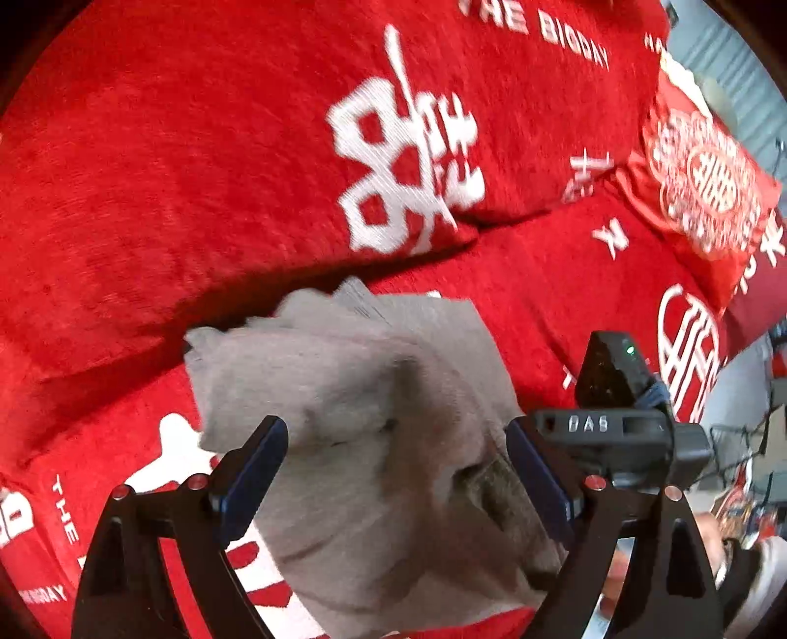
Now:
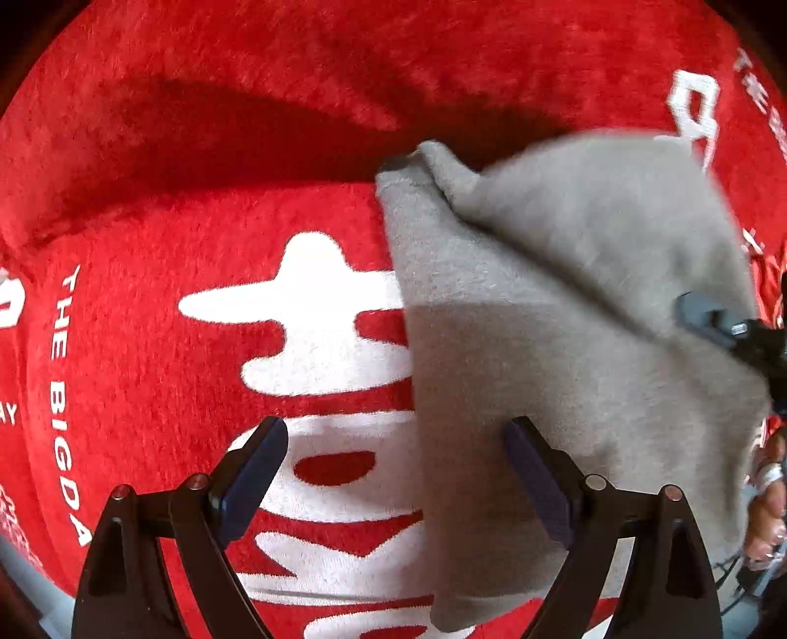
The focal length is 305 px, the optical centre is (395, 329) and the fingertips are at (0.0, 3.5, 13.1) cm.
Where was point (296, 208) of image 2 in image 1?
[154, 400]
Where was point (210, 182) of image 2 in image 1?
[104, 400]
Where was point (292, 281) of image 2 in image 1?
[172, 452]
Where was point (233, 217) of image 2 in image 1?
[126, 418]
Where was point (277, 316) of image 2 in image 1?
[172, 476]
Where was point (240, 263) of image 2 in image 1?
[142, 449]
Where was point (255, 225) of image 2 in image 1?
[139, 420]
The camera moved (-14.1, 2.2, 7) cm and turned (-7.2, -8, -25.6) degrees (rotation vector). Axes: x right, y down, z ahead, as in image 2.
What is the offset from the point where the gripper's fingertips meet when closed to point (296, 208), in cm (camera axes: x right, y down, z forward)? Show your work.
In image 1: (154, 400)
Lens distortion: too large to triangulate
Estimated depth ≈ 19.2 cm
Right of the camera ≈ -6.8 cm
Down from the camera ≈ -8.5 cm
From the fingertips = (right, down, depth) - fingertips = (-6.8, -8.5, 19.2) - (0.0, 3.5, 13.1) = (-6.8, -12.0, 6.1) cm
Would the fingertips close on that exact spot? no
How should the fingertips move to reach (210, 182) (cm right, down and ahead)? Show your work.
In image 1: (104, 400)
Lens distortion: too large to triangulate
Estimated depth ≈ 17.3 cm
Right of the camera ≈ -13.5 cm
Down from the camera ≈ -10.8 cm
From the fingertips = (right, down, depth) - fingertips = (-13.5, -10.8, 17.3) - (0.0, 3.5, 13.1) = (-13.5, -14.3, 4.2) cm
Would the fingertips close on that exact spot? no
